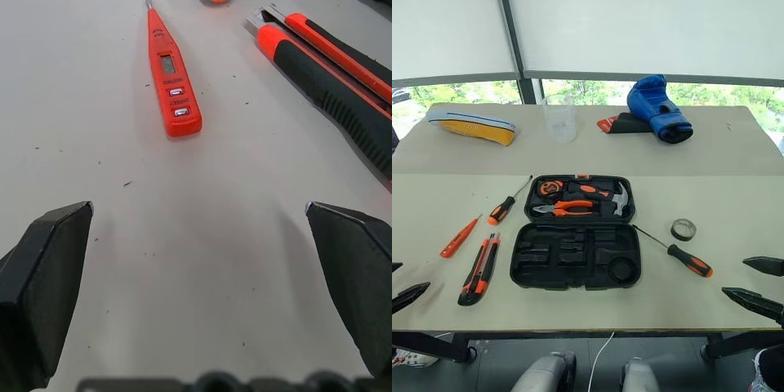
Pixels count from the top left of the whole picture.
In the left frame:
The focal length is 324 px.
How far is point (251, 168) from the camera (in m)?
0.136
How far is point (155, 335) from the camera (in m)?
0.106
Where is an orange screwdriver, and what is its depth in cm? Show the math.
Location: (173, 77)
Edges: (152, 72), (183, 64)
Span in the image = √((183 - 152)² + (72 - 64)²) = 32 px
Real span ≈ 1.6 cm
Distance = focal length × real span / span in the image = 324 × 1.6 / 32 = 16.2 cm
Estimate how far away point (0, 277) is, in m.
0.062
